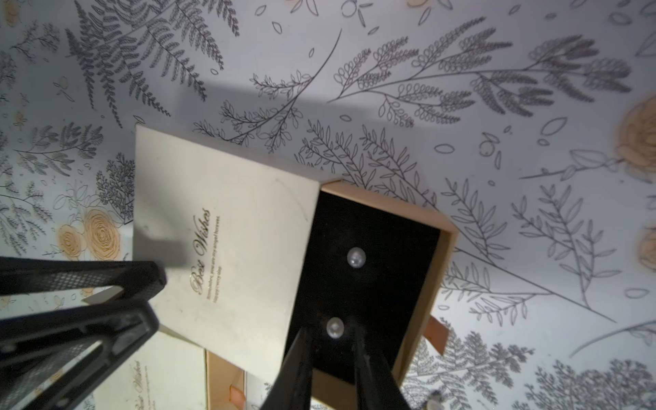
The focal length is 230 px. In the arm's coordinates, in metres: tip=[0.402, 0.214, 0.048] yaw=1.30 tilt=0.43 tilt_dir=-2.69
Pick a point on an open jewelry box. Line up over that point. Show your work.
Open jewelry box: at (227, 219)
Where the gripper would land: (336, 328)
Offset right in the picture ≈ -0.047 m
Offset up in the picture ≈ 0.044 m
Picture right, in the arm's axes = (cos(yaw), sin(yaw)) = (cos(1.30), sin(1.30)) = (0.267, 0.964)
Picture up, in the arm's axes = (-sin(yaw), cos(yaw)) = (-0.964, 0.267)
Move = offset right * picture right + offset up * picture up = -0.047 * (0.267, 0.964) + 0.044 * (-0.964, 0.267) = (-0.055, -0.034) m
New position = tip + move = (0.402, 0.214) + (-0.055, -0.034) = (0.347, 0.180) m
Length of the move = sqrt((-0.055)^2 + (-0.034)^2) = 0.065 m
Lined up before moving (within 0.02 m)? 0.065 >= 0.02, so no
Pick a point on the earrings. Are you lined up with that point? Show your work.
Earrings: at (356, 257)
Where the gripper would land: (336, 328)
Offset right in the picture ≈ 0.009 m
Offset up in the picture ≈ 0.032 m
Picture right, in the arm's axes = (cos(yaw), sin(yaw)) = (cos(1.30), sin(1.30)) = (0.267, 0.964)
Picture up, in the arm's axes = (-sin(yaw), cos(yaw)) = (-0.964, 0.267)
Move = offset right * picture right + offset up * picture up = 0.009 * (0.267, 0.964) + 0.032 * (-0.964, 0.267) = (-0.028, 0.017) m
New position = tip + move = (0.402, 0.214) + (-0.028, 0.017) = (0.374, 0.231) m
Length of the move = sqrt((-0.028)^2 + 0.017^2) = 0.033 m
Lined up (within 0.02 m)? 0.033 >= 0.02, so no
